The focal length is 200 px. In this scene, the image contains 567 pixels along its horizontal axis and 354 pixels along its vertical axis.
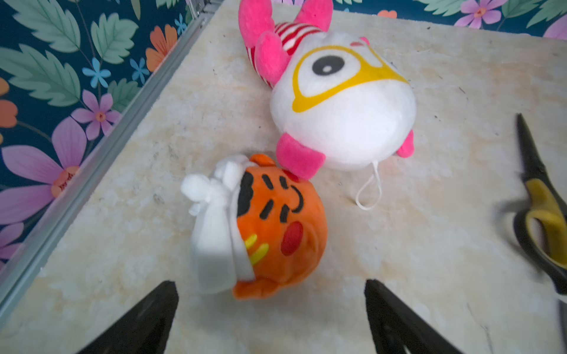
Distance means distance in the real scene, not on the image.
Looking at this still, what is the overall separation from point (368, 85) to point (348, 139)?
0.03 meters

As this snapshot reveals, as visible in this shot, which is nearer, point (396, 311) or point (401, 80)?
point (396, 311)

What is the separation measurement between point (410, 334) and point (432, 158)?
192 mm

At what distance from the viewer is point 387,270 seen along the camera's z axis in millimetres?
159

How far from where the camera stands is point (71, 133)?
0.24 meters

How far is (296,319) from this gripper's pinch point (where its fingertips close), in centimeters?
7.2

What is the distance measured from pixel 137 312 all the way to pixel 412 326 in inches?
3.79

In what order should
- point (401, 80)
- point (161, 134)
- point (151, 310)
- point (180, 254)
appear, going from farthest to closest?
1. point (161, 134)
2. point (180, 254)
3. point (401, 80)
4. point (151, 310)

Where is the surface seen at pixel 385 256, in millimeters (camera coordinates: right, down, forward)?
(92, 61, 163)

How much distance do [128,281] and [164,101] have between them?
0.20 metres

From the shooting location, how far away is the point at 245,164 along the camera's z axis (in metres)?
0.14

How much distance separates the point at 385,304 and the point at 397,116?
0.11m

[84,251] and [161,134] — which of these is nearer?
[84,251]

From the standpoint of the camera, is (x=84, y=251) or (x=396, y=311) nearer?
(x=396, y=311)

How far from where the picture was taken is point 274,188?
0.13 m

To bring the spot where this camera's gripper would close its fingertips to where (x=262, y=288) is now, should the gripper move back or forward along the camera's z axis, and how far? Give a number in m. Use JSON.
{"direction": "forward", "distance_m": 0.022}

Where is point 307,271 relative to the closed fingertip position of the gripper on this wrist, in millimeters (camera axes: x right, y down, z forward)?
(21, 5, 30)

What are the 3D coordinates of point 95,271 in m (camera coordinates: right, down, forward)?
(-0.149, 0.073, 0.165)

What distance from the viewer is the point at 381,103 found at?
0.13 metres

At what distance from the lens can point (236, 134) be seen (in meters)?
0.22

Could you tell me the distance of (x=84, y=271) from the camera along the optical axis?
165 mm

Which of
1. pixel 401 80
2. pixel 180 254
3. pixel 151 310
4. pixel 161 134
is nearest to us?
pixel 151 310

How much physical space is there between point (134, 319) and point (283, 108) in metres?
0.14

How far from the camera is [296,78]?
14.6 cm

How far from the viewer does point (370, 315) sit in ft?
0.30

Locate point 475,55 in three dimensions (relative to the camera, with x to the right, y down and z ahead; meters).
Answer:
(0.279, -0.160, 0.274)

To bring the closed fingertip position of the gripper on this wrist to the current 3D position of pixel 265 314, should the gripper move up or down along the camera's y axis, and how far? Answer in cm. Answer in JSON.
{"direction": "down", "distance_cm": 4.5}
